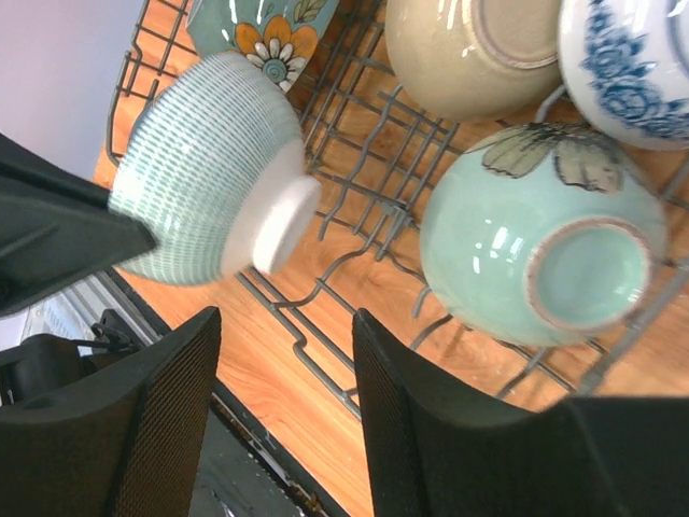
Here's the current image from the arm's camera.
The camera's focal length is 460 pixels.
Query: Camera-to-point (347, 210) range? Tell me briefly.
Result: I'd say 0.380 m.
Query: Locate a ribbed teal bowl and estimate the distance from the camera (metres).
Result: (207, 161), 0.163 m
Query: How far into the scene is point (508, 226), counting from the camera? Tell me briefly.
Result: Somewhere near 0.209 m.
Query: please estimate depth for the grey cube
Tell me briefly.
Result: This photo doesn't show any grey cube.
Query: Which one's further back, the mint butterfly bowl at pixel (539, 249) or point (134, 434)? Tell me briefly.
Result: I think the mint butterfly bowl at pixel (539, 249).
